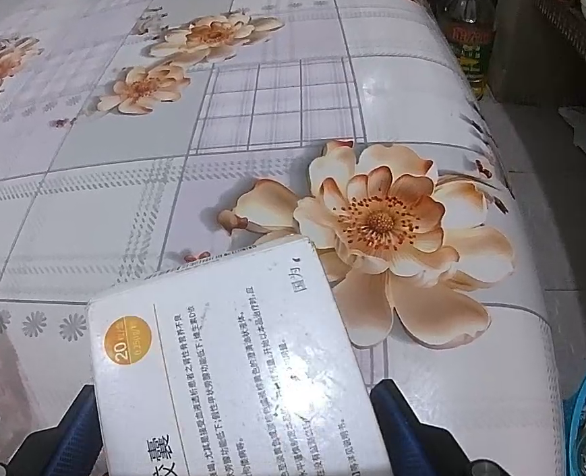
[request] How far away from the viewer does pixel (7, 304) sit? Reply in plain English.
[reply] Around 17.9 cm.
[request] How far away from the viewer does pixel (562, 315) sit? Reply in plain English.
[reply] Around 64.1 cm.
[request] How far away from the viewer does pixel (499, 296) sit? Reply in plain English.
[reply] Around 16.3 cm.
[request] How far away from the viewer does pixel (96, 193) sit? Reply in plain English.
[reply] Around 22.1 cm.
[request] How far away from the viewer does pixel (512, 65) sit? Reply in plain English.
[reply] Around 88.6 cm.
